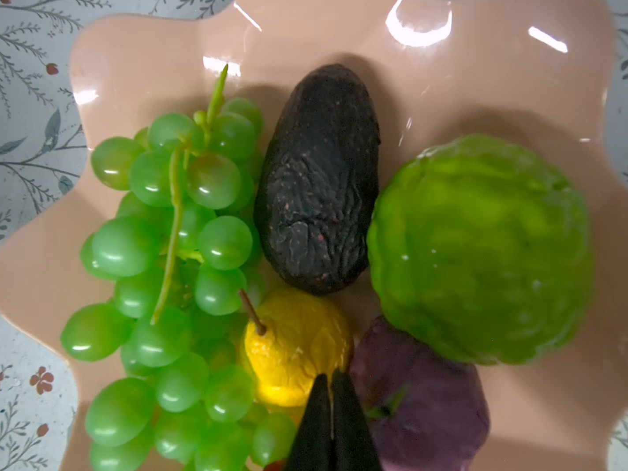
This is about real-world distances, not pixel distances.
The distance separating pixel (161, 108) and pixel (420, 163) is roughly 119 millimetres.
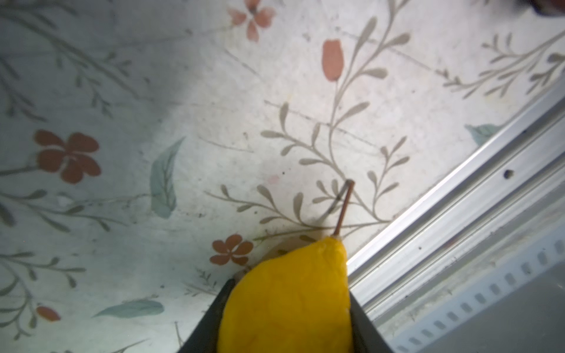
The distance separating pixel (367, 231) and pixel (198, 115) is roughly 87 millimetres.
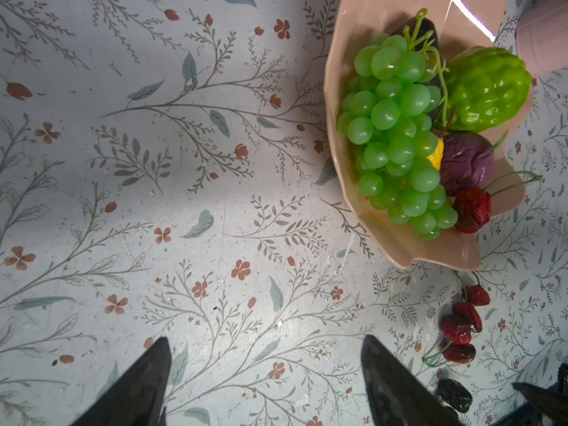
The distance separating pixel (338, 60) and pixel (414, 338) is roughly 296 millimetres.
